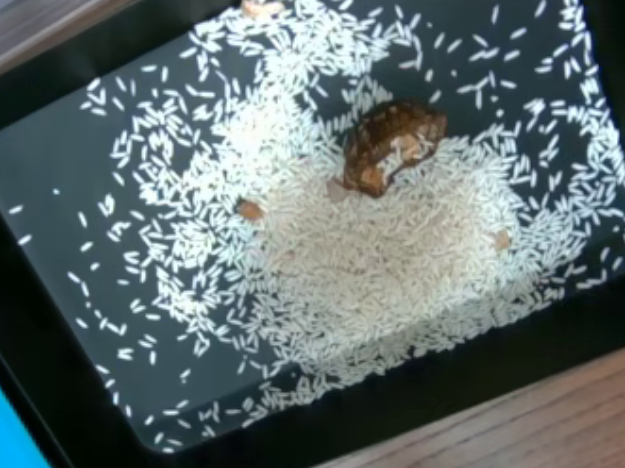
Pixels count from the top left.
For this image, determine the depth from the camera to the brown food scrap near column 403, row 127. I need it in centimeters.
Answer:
22.4 centimeters
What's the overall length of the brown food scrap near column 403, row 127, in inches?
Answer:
1.7 inches
